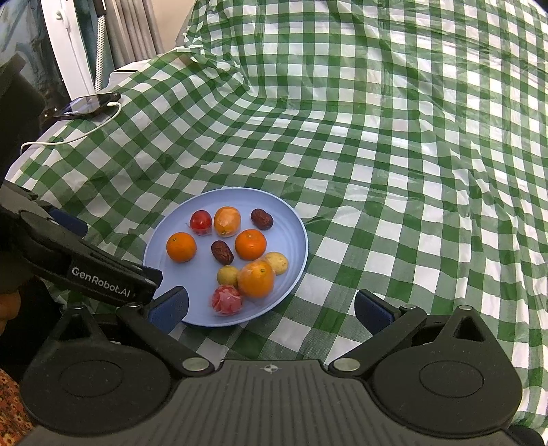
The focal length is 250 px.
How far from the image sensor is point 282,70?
52.6 cm

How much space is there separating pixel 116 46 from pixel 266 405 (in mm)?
1081

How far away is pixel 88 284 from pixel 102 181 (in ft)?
0.984

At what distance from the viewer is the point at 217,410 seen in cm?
4.0

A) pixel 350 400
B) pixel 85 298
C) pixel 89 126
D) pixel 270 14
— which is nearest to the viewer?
pixel 350 400

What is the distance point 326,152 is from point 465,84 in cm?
38.1

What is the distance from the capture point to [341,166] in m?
0.408

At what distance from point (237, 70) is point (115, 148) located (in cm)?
36.1

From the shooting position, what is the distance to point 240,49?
53.6cm

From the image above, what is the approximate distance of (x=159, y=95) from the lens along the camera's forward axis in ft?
1.385

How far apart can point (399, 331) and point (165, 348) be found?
2.81 inches

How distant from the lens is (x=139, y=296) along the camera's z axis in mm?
129

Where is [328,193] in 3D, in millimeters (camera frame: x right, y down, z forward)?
(83, -52, 370)

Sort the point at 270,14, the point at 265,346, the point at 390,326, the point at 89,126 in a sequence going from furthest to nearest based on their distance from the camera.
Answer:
the point at 270,14 → the point at 89,126 → the point at 265,346 → the point at 390,326

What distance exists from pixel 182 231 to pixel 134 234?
75 millimetres

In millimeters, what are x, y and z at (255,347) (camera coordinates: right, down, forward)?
(-17, 115, 232)

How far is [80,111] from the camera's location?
32.1cm

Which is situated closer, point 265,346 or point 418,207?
point 265,346

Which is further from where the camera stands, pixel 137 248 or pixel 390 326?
pixel 137 248

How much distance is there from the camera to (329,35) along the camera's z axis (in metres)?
0.456

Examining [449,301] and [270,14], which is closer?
[449,301]

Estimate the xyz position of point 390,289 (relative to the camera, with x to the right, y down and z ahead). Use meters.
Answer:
(0.130, 0.066, 0.255)

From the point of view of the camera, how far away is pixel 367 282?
0.267 metres
